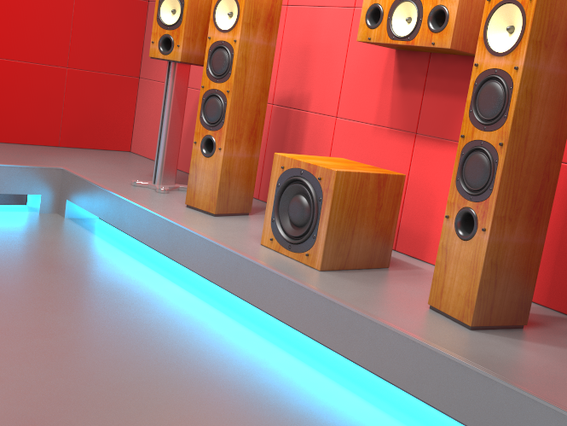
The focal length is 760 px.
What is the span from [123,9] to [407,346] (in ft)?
11.5

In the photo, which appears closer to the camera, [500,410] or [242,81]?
[500,410]

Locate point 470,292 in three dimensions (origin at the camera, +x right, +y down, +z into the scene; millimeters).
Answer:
(549, 233, 2229)

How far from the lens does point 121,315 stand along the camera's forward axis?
263cm

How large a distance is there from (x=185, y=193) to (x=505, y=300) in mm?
1967

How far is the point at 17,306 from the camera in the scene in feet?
8.40

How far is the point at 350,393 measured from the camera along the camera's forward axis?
2.26m

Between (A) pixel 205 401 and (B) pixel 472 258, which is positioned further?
(B) pixel 472 258

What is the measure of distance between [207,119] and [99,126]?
1.83 metres

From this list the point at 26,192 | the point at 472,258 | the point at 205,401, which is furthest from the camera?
the point at 26,192

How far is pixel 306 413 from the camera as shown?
6.83ft

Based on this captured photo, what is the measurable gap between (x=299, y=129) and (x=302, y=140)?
6cm

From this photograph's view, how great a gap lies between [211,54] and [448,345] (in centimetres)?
180

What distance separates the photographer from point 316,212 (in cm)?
265

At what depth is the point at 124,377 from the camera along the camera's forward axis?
213cm

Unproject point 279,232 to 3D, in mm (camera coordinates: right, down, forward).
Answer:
(-16, 73, 2825)

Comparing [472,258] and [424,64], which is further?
[424,64]

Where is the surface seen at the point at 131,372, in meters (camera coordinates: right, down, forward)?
(-0.43, 0.46, 2.17)

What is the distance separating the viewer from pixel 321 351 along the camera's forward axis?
102 inches

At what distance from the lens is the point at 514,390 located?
1817 mm

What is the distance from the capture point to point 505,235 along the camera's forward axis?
86.7 inches

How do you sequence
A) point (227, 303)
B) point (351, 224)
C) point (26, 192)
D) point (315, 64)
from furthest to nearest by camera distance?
point (26, 192)
point (315, 64)
point (227, 303)
point (351, 224)

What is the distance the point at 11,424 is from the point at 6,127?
315 cm
